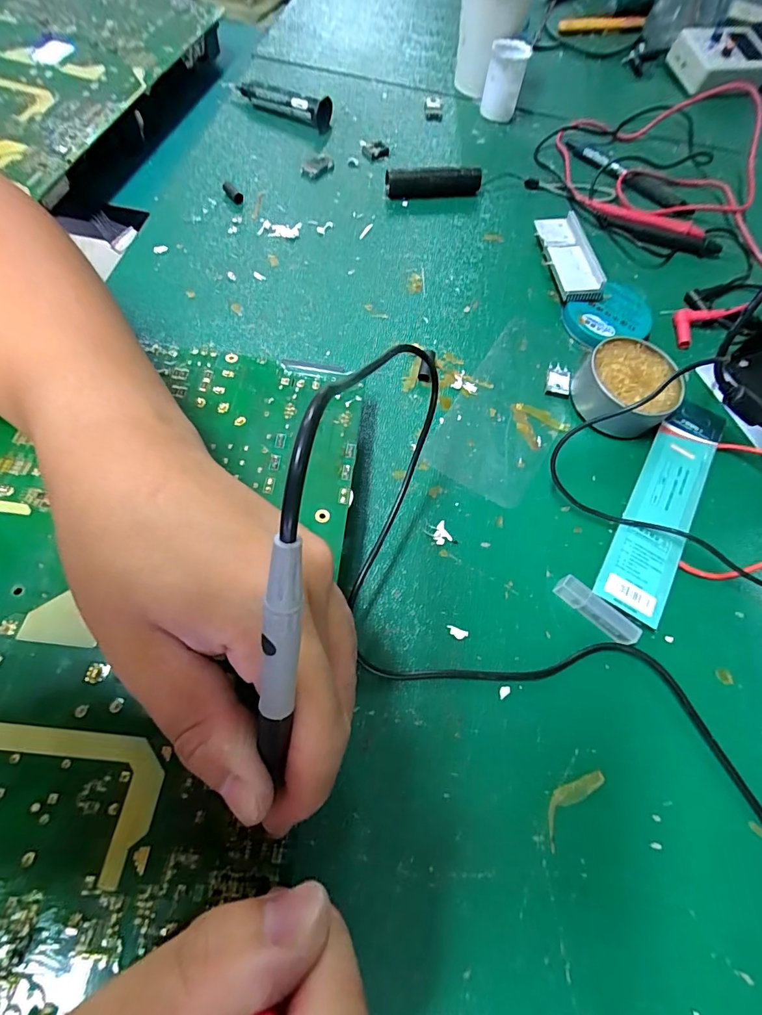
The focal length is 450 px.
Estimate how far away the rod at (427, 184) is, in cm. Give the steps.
Edges: (385, 184), (482, 181)
Actual size ≈ 8.6 cm
Size in pixels = √((482 - 385)² + (184 - 181)²) = 97 px
Depth = focal length · actual size / size in pixels = 450 · 8.6 / 97 = 39.9 cm
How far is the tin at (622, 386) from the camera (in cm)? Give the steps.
Edges: (569, 389), (684, 389)
Actual size ≈ 7.8 cm
Size in pixels = 684 - 569 = 115 px
Depth = focal length · actual size / size in pixels = 450 · 7.8 / 115 = 30.5 cm
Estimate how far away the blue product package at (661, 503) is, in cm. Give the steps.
Edges: (701, 407), (625, 612)
Actual size ≈ 13.8 cm
Size in pixels = √((701 - 625)² + (612 - 407)²) = 219 px
Depth = focal length · actual size / size in pixels = 450 · 13.8 / 219 = 28.4 cm
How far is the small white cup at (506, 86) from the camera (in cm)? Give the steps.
Edges: (515, 39), (496, 123)
Actual size ≈ 8.5 cm
Size in pixels = √((515 - 496)² + (123 - 39)²) = 86 px
Depth = focal length · actual size / size in pixels = 450 · 8.5 / 86 = 44.5 cm
